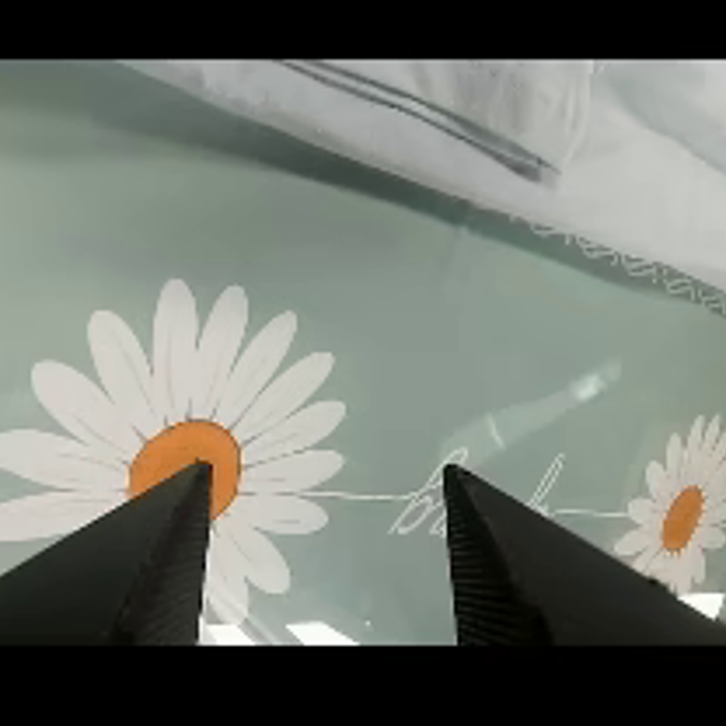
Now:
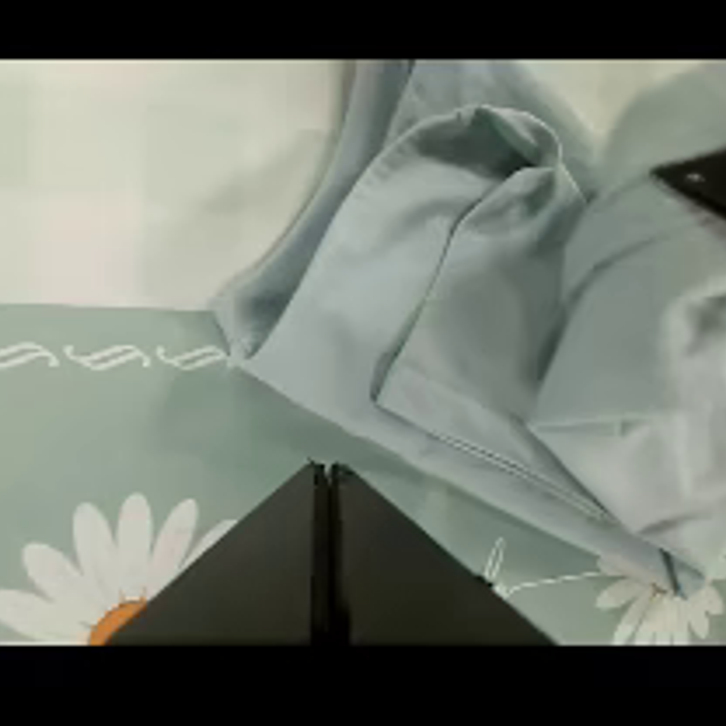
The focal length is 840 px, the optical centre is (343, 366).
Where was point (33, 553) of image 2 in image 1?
[97, 319]
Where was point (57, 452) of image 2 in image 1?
[159, 195]
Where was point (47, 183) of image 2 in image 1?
out of view
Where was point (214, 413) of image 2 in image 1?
[341, 210]
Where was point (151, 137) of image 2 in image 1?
out of view
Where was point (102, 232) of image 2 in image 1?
out of view
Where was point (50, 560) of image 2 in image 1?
[116, 334]
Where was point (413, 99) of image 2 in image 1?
out of view
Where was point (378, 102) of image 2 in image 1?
out of view
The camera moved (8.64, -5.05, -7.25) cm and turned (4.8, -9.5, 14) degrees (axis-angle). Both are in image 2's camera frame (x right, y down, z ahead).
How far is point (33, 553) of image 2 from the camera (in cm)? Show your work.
In image 1: (97, 319)
Lens distortion: small
With the camera's turn undone = (97, 319) rotated by (-4.8, 9.5, -14) degrees = (246, 432)
Disparity in x = 246 − 33 = 213 px
Pixels from centre = 246 − 343 = -97 px
Depth = (focal length × move right − pixels from centre × move ahead) ÷ disparity = (840 × 8.64 − (-97) × (-7.25)) ÷ 213 = (7257.6 − 703.25) ÷ 213 = 6554.35 ÷ 213 = 30.8 cm
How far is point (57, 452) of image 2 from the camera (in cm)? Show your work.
In image 1: (159, 195)
Lens distortion: small
With the camera's turn undone = (159, 195) rotated by (-4.8, 9.5, -14) degrees = (275, 301)
Disparity in x = 275 − 57 = 218 px
Pixels from centre = 275 − 343 = -68 px
Depth = (focal length × move right − pixels from centre × move ahead) ÷ disparity = (840 × 8.64 − (-68) × (-7.25)) ÷ 218 = (7257.6 − 493) ÷ 218 = 6764.6 ÷ 218 = 31.0 cm
